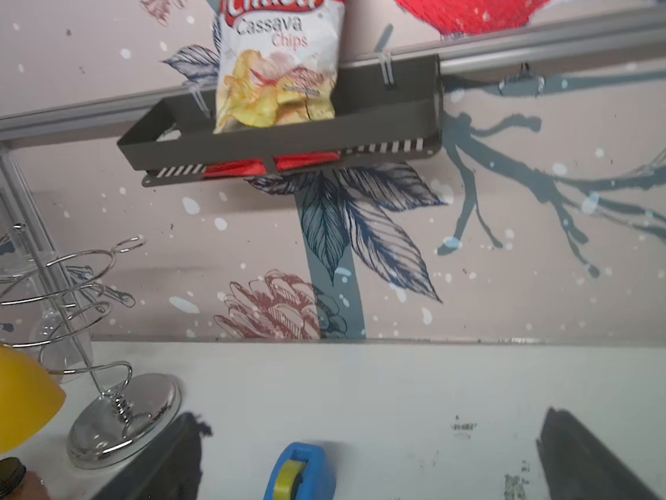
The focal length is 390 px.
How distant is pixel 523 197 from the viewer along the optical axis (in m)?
0.55

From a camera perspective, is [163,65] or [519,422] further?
[163,65]

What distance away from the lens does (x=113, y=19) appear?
62.1 centimetres

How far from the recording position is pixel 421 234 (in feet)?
2.05

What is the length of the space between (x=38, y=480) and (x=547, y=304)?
687 mm

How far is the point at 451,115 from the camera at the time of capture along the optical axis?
0.53 m

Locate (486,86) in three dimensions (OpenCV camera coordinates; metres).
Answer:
(0.212, -0.209, 0.500)

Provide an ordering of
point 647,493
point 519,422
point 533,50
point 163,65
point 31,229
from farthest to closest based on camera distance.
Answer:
1. point 31,229
2. point 163,65
3. point 519,422
4. point 533,50
5. point 647,493

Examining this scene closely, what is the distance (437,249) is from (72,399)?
0.65 metres

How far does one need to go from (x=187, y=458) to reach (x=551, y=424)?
3.30 inches

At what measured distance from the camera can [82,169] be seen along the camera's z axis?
2.500ft

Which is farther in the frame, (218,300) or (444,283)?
(218,300)

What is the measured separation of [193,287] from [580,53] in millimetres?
737

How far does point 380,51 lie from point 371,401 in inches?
18.13

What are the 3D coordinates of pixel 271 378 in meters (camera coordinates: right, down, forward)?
(-0.094, 0.188, 0.668)

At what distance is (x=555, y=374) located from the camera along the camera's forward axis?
1.772ft

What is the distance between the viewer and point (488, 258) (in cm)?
60.4

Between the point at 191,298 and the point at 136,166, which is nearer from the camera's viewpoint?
the point at 136,166

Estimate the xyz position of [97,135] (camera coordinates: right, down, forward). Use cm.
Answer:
(-40.9, -19.1, 72.1)

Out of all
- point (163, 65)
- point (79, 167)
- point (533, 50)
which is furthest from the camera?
point (79, 167)

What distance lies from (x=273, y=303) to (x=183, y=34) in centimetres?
45.0

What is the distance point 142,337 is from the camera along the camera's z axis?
89.9 cm

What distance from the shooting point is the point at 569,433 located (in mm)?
84
